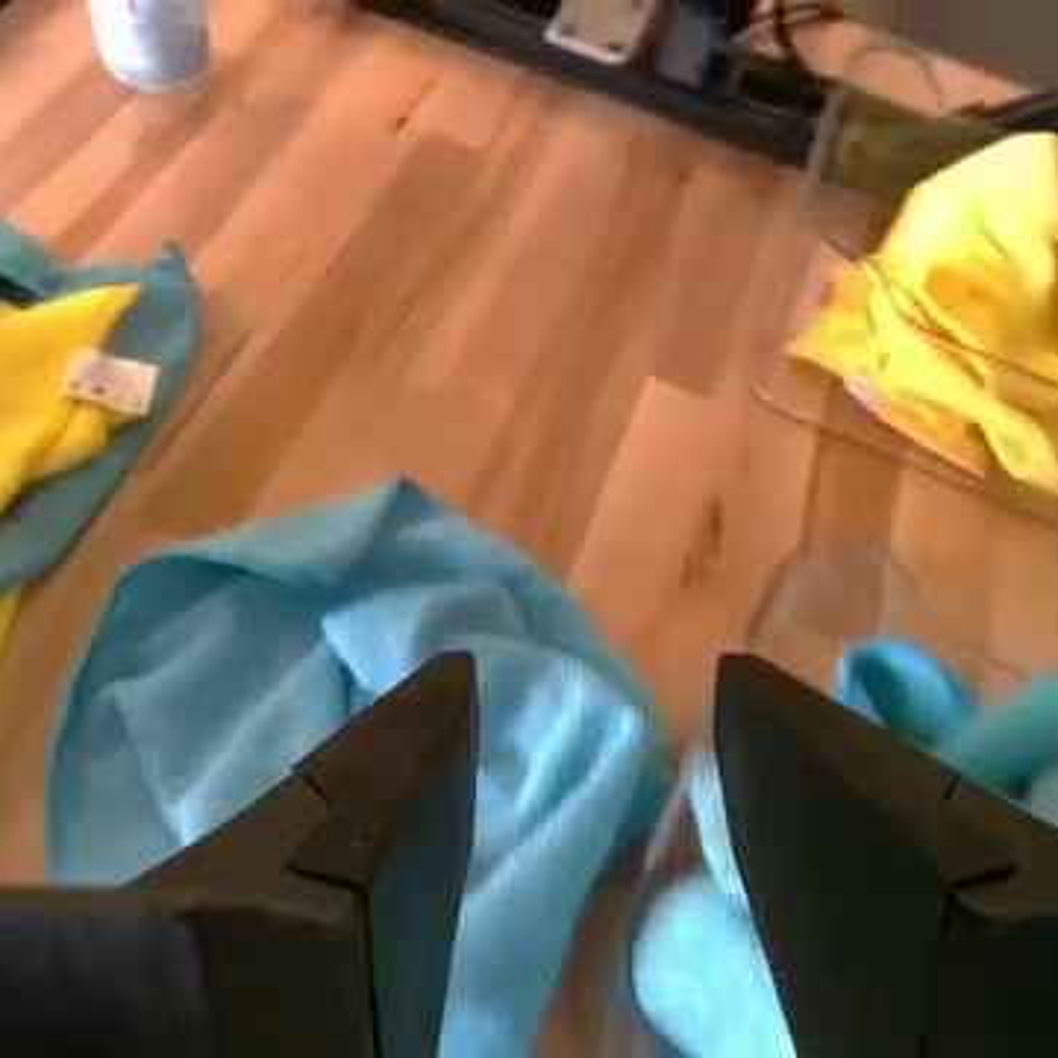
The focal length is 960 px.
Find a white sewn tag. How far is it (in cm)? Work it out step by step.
Pixel: (113, 380)
Opposite edges: (72, 373), (155, 393)
Span in the image = √((155 − 72)² + (393 − 373)²) = 85 px
Physical span ≈ 3.2 cm
Depth = focal length × physical span / span in the image = 960 × 3.2 / 85 = 36.1 cm
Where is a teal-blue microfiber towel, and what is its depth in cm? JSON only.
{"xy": [274, 618], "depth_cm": 35.0}
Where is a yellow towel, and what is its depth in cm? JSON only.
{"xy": [968, 321], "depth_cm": 44.8}
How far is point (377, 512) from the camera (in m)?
0.38
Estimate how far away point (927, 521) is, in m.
0.45
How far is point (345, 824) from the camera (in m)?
0.07
